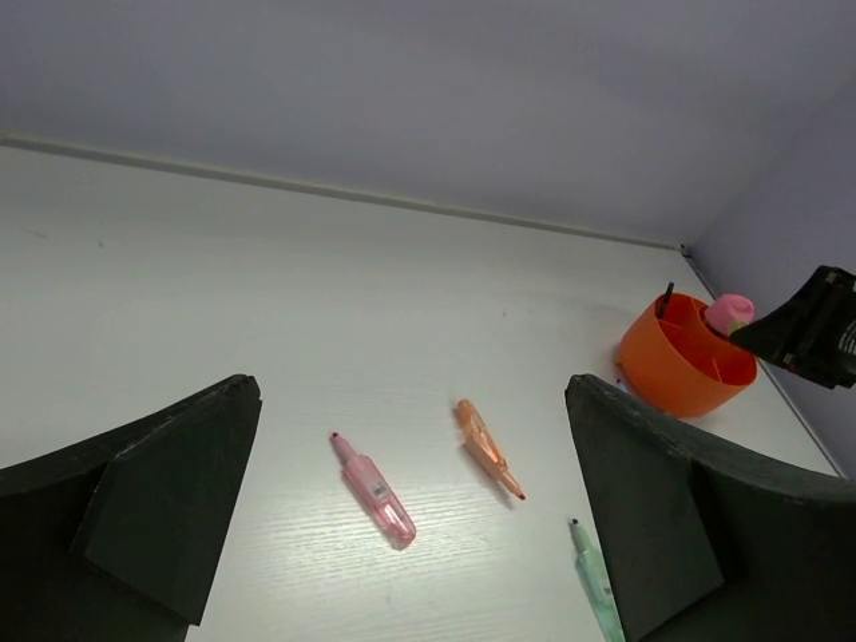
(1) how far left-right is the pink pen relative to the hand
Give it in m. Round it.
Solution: 0.06 left
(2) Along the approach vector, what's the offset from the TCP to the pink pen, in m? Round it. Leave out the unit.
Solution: 0.11
